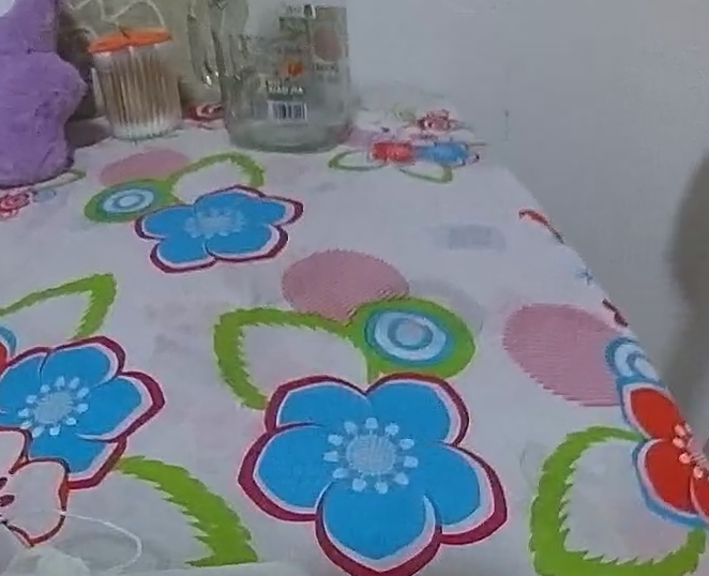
<question>Let me know the depth of the spot at (x=254, y=271). (Unit: cm)</question>
<answer>29.0 centimetres</answer>
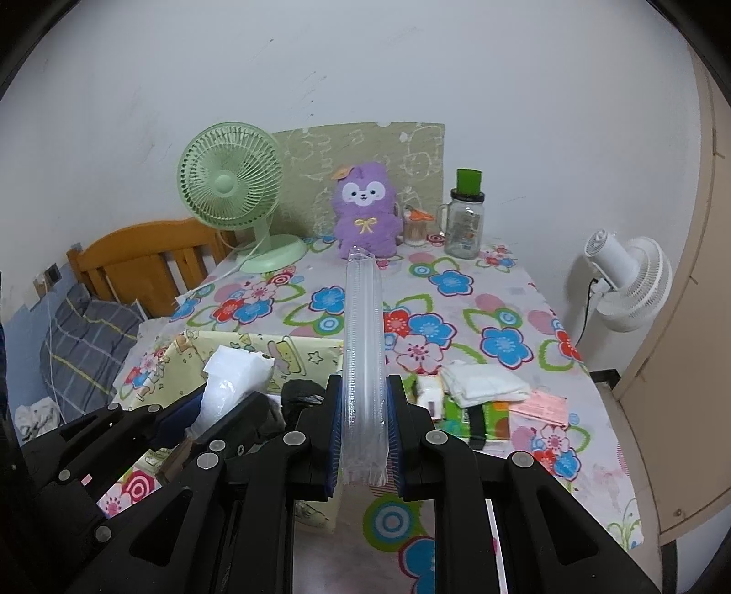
<question>Let me know the depth of the spot at (x=537, y=278). (Unit: cm)</question>
<answer>72.6 centimetres</answer>
